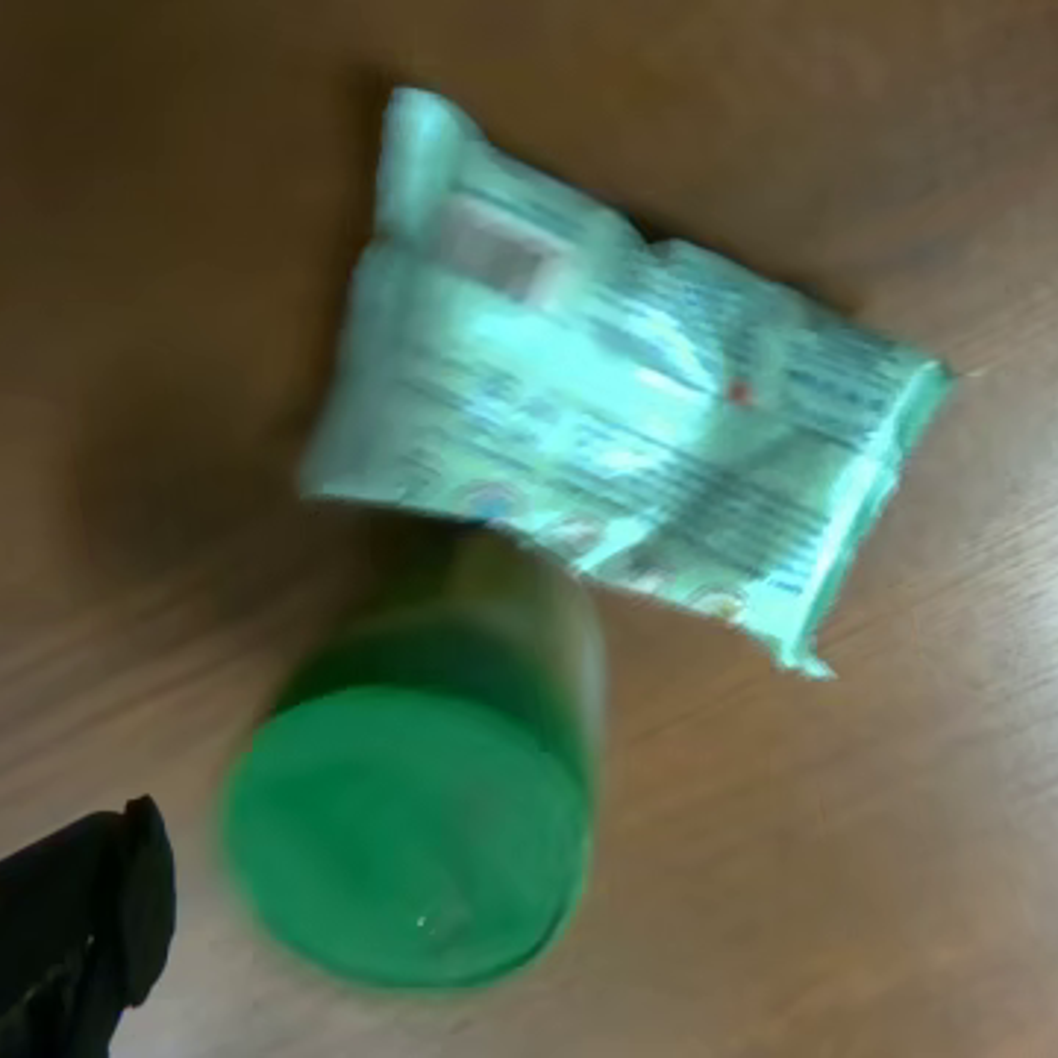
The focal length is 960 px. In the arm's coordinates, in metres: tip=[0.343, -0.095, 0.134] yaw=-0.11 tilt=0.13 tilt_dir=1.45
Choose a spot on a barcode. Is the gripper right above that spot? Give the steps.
Barcode: at (495, 251)
Spot straight below the gripper: (622, 536)
Error right in the picture ≈ -0.025 m
Error up in the picture ≈ 0.058 m
Picture right, in the arm's axes = (cos(yaw), sin(yaw)) = (cos(-0.11), sin(-0.11)) = (0.994, -0.110)
Picture up, in the arm's axes = (-sin(yaw), cos(yaw)) = (0.110, 0.994)
Move = error right × picture right + error up × picture up = -0.025 × (0.994, -0.110) + 0.058 × (0.110, 0.994) = (-0.018, 0.060) m
Target = tip + move = (0.343, -0.095) + (-0.018, 0.060) = (0.325, -0.035) m
Distance to move = √((-0.018)² + 0.060²) = 0.063 m
Lined up (within 0.02 m)? 0.063 ≥ 0.02, so no
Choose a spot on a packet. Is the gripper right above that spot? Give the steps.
Packet: at (606, 398)
Spot straight below the gripper: (622, 536)
Error right in the picture ≈ -0.003 m
Error up in the picture ≈ 0.028 m
Picture right, in the arm's axes = (cos(yaw), sin(yaw)) = (cos(-0.11), sin(-0.11)) = (0.994, -0.110)
Picture up, in the arm's axes = (-sin(yaw), cos(yaw)) = (0.110, 0.994)
Move = error right × picture right + error up × picture up = -0.003 × (0.994, -0.110) + 0.028 × (0.110, 0.994) = (0.000, 0.028) m
Target = tip + move = (0.343, -0.095) + (0.000, 0.028) = (0.343, -0.067) m
Distance to move = √(0.000² + 0.028²) = 0.028 m
Lined up (within 0.02 m)? 0.028 ≥ 0.02, so no
